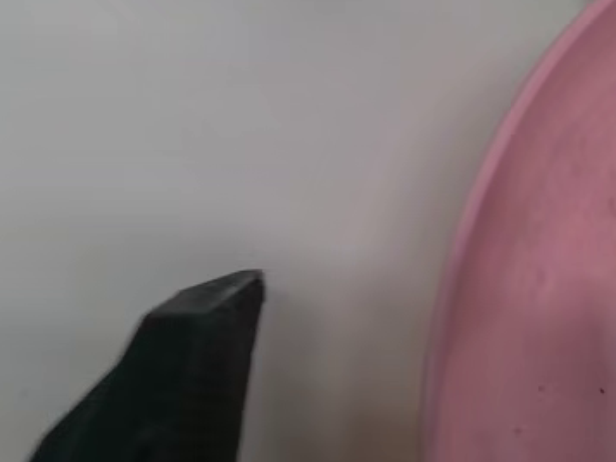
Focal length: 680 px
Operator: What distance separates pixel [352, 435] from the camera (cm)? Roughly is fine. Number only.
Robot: 11
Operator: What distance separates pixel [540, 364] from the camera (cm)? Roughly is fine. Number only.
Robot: 12
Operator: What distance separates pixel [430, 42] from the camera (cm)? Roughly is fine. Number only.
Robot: 15
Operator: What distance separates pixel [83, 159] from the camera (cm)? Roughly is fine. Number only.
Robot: 12
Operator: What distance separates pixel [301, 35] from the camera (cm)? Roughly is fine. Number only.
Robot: 14
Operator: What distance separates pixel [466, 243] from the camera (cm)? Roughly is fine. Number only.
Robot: 11
